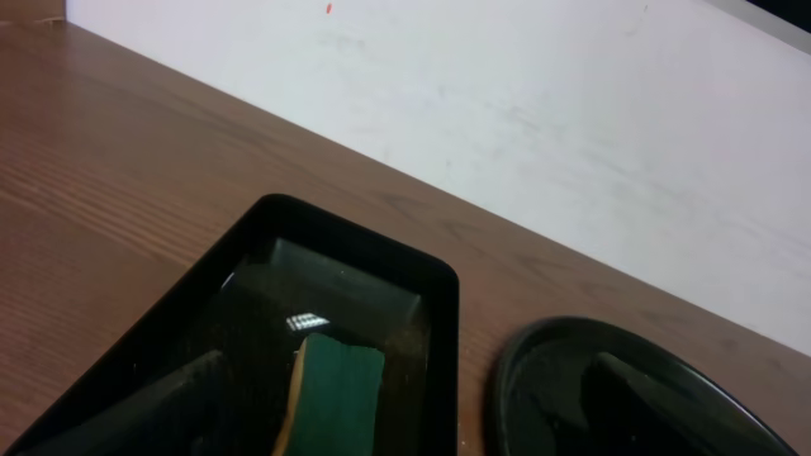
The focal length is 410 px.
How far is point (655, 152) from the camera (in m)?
0.57
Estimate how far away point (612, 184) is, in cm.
59.7
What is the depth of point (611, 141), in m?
0.57
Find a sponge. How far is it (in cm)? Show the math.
Location: (327, 428)
Edge pixels: (289, 393), (374, 413)
Size in pixels = √((374 - 289)² + (413 - 393)²) = 87 px
Physical size ≈ 5.0 cm
Distance = focal length × physical size / size in pixels = 410 × 5.0 / 87 = 23.6 cm
